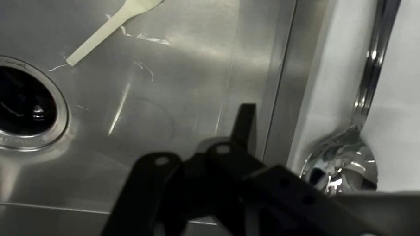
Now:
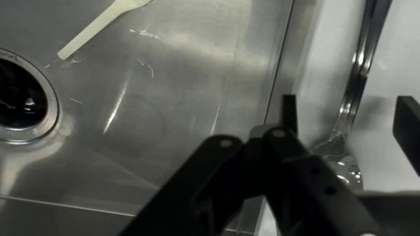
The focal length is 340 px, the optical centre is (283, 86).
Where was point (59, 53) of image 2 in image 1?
[67, 59]
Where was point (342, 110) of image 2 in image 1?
[357, 103]
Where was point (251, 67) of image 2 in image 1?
[257, 66]
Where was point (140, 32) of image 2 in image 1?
[146, 35]
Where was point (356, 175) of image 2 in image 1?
[373, 163]
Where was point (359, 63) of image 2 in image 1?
[373, 57]
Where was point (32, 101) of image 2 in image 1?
[40, 108]
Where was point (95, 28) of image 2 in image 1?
[103, 33]
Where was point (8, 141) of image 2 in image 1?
[18, 149]
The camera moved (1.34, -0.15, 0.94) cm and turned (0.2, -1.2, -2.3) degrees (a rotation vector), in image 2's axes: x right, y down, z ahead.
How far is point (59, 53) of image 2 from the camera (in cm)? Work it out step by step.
In image 1: (67, 59)
Lens distortion: small
With the camera's turn undone = (67, 59) rotated by (-0.2, 1.2, 2.3) degrees = (78, 52)
Shift in x = 78 − 59 = 19 px
Pixels from centre = 78 − 283 = -205 px
Depth = (focal length × move right − pixels from centre × move ahead) / shift = (340 × 1.34 − (-205) × 0.94) / 19 = (455.6 − (-192.7)) / 19 = 648.3 / 19 = 34.1 cm
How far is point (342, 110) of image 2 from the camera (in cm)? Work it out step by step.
In image 1: (357, 103)
Lens distortion: small
With the camera's turn undone = (357, 103) rotated by (-0.2, 1.2, 2.3) degrees = (364, 107)
Shift in x = 364 − 342 = 22 px
Pixels from centre = 364 − 283 = 81 px
Depth = (focal length × move right − pixels from centre × move ahead) / shift = (340 × 1.34 − 81 × 0.94) / 22 = (455.6 − 76.14) / 22 = 379.46 / 22 = 17.2 cm
